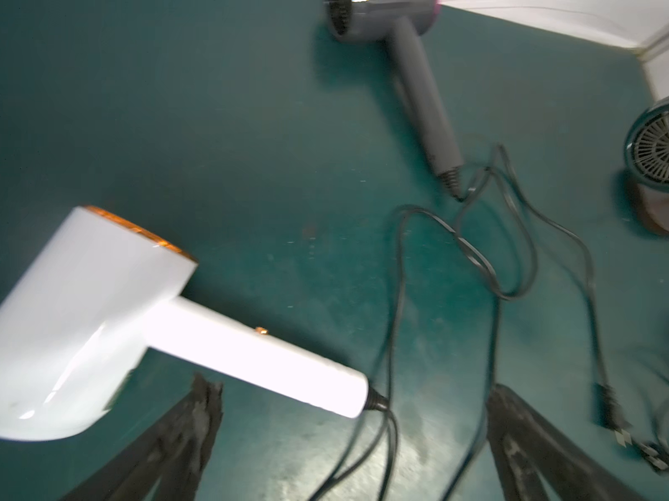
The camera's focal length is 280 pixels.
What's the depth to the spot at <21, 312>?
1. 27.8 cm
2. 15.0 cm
2
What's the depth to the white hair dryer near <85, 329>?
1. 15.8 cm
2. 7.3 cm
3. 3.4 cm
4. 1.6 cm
1
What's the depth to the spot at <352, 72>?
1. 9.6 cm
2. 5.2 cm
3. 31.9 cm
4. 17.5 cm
3
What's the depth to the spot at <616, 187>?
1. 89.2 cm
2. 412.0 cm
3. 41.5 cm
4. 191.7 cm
3
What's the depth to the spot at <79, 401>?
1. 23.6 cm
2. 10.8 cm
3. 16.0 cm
3
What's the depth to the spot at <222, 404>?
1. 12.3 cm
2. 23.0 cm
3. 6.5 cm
2
